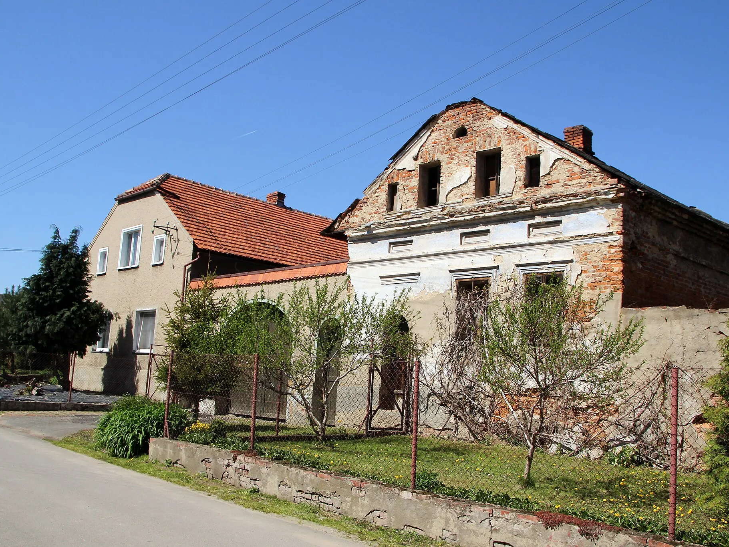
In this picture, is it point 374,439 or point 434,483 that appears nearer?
point 434,483

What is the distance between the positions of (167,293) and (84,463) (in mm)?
11927

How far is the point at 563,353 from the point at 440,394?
583cm

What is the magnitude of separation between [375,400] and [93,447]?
19.5 feet

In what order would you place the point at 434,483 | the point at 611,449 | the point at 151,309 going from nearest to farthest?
the point at 434,483, the point at 611,449, the point at 151,309

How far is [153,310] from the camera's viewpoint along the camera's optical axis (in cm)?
2263

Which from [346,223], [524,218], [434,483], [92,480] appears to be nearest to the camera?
[434,483]

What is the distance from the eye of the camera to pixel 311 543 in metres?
6.42

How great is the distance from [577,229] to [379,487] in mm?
7277

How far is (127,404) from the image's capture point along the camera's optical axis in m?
12.4

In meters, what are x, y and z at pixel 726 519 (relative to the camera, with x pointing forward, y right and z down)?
(6.38, 3.52, 2.39)

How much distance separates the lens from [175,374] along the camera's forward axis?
578 inches

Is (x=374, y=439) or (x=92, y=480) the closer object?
(x=92, y=480)

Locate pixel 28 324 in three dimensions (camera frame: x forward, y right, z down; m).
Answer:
(21.53, -10.82, 1.65)

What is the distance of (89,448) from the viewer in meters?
12.2

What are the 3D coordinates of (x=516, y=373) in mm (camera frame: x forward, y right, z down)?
(8323, 1922, 1262)

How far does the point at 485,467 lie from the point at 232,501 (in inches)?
151

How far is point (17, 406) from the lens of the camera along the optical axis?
58.2 feet

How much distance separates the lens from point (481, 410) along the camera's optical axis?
13.1 metres

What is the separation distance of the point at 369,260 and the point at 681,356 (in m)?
7.71

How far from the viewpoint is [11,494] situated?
766 centimetres

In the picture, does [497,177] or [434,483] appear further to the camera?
[497,177]

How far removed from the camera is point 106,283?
83.2 feet
